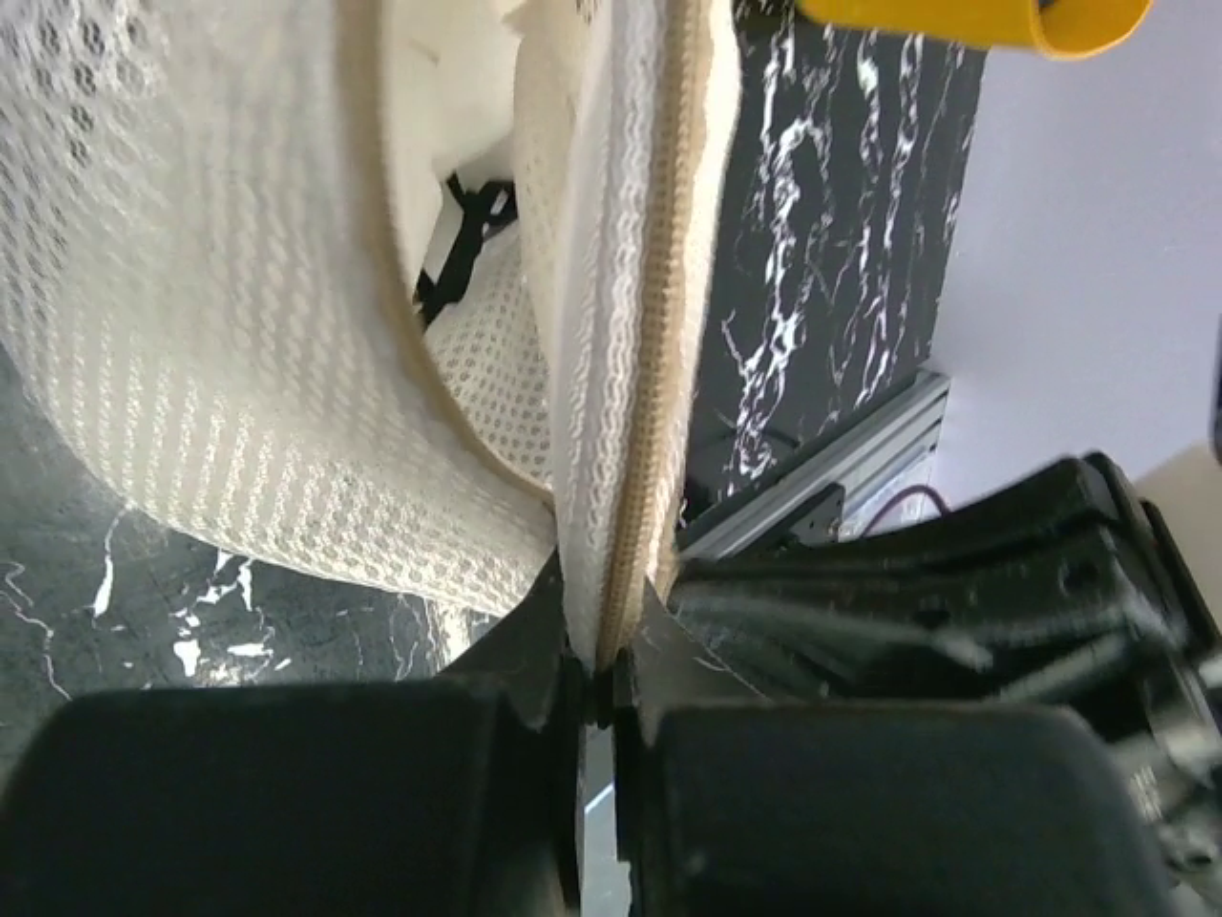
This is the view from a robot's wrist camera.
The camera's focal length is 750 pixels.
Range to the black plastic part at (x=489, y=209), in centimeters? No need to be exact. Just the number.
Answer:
25
